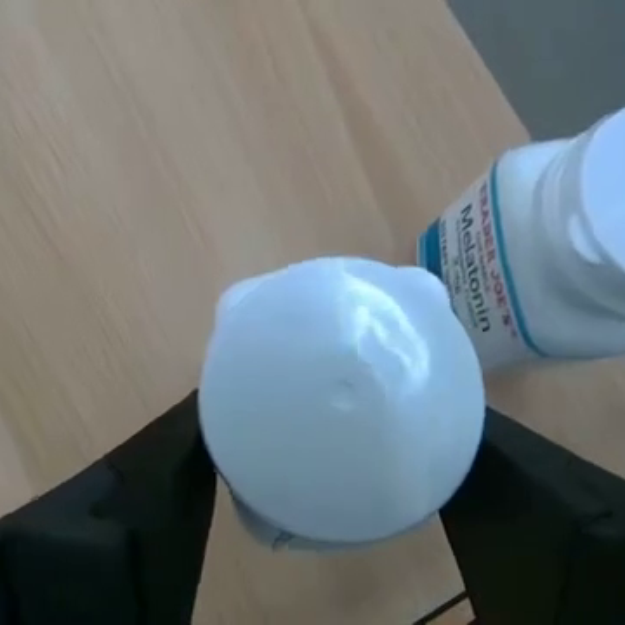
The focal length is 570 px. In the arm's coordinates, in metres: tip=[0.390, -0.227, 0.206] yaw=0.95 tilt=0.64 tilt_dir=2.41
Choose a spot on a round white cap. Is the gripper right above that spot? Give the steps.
Round white cap: at (339, 417)
Going straight down, the gripper lands at: (320, 412)
Gap right in the image ≈ -0.004 m
Gap up in the image ≈ -0.005 m
Image right, in the arm's axes = (cos(yaw), sin(yaw)) = (cos(0.95), sin(0.95)) = (0.582, 0.813)
Image up, in the arm's axes = (-sin(yaw), cos(yaw)) = (-0.813, 0.582)
Move = gap right * image right + gap up * image up = -0.004 * (0.582, 0.813) + (-0.005) * (-0.813, 0.582) = (0.002, -0.006) m
New position = tip + move = (0.390, -0.227) + (0.002, -0.006) = (0.392, -0.233) m
Distance to move = sqrt(0.002^2 + (-0.006)^2) = 0.006 m
Lined up (within 0.02 m)? 0.006 < 0.02, so yes
